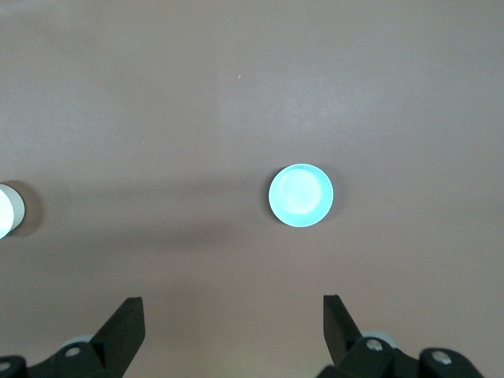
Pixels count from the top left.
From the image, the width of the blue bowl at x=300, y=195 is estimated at 5.0 inches.
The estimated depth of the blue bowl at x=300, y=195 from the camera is 23.9 inches.
